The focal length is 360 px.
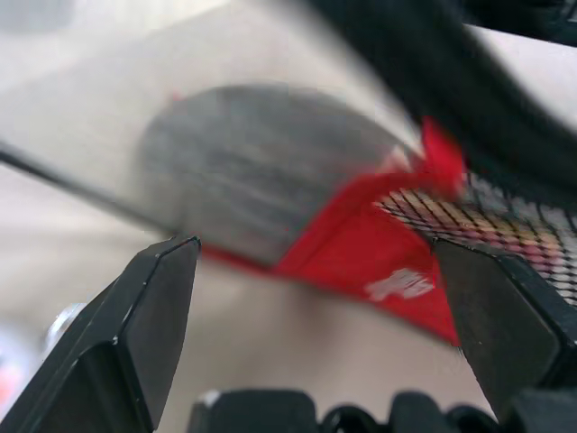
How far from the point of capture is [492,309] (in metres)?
0.08

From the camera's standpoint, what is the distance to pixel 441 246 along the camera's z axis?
0.10m

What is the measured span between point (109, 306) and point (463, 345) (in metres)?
0.08

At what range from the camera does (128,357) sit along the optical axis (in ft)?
0.20

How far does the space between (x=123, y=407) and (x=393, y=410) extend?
0.156 ft

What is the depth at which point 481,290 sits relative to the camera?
0.08 metres

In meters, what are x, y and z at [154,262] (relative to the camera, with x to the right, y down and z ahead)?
(-0.028, 0.009, 0.075)

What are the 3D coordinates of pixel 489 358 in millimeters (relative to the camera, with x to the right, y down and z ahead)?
(44, 31, 77)

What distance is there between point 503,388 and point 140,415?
7.2cm

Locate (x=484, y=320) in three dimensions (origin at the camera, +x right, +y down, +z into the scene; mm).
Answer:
(44, 23, 79)

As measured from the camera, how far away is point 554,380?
0.06 m

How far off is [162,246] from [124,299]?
22 millimetres

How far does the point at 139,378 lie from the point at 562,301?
79 millimetres

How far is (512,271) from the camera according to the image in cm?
7.3

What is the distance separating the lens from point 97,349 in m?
0.06

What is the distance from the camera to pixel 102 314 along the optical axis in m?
0.06

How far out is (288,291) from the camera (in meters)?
0.19
